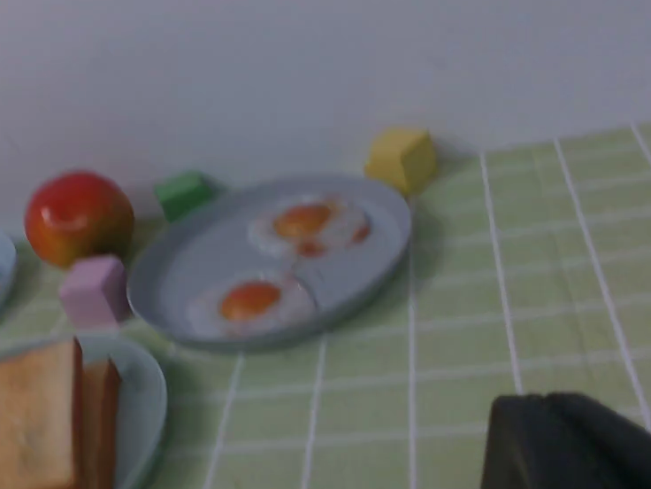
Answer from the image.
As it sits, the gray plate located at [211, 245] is 1.8 centimetres tall.
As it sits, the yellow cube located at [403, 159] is 3.4 centimetres tall.
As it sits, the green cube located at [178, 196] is 3.5 centimetres tall.
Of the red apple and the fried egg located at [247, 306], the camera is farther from the red apple.
